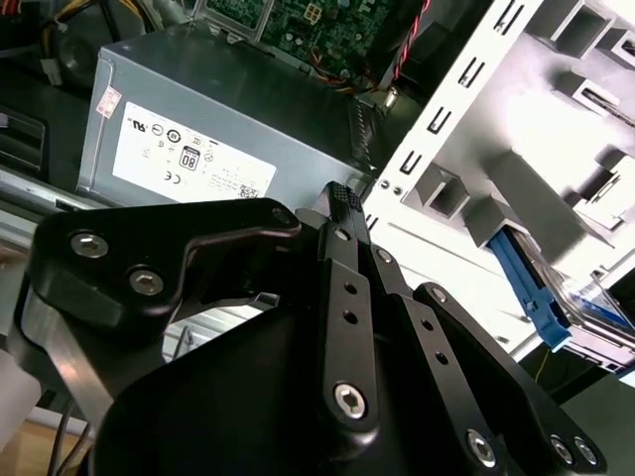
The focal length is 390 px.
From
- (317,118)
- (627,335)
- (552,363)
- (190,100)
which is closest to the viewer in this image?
(190,100)

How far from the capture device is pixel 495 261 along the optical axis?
42.1cm

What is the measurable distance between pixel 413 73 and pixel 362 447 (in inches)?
6.23

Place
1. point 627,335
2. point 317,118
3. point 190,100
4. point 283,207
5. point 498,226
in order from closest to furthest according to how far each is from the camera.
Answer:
point 283,207
point 190,100
point 317,118
point 627,335
point 498,226

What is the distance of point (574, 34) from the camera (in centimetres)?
27.5

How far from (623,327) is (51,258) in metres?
0.361

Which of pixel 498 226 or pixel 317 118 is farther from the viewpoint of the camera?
pixel 498 226

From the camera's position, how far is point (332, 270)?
0.319ft

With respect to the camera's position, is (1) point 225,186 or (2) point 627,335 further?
(2) point 627,335

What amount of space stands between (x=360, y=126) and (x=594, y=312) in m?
0.221

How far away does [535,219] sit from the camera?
0.911 feet

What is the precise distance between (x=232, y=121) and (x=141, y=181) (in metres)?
0.062

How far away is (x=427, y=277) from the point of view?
0.435 metres

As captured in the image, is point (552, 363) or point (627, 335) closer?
point (627, 335)

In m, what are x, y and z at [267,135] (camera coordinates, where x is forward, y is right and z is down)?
(0.192, -0.024, -0.049)

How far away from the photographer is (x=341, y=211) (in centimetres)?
14.5

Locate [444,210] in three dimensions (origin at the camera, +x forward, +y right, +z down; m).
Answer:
(0.344, 0.112, -0.022)

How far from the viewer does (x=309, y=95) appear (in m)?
0.263

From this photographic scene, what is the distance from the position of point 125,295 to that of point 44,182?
18.2 cm

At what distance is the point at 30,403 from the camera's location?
15.76 inches

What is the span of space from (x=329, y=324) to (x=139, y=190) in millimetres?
170

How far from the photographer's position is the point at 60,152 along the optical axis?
0.251 metres

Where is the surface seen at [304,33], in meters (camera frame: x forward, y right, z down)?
(0.289, -0.009, -0.150)
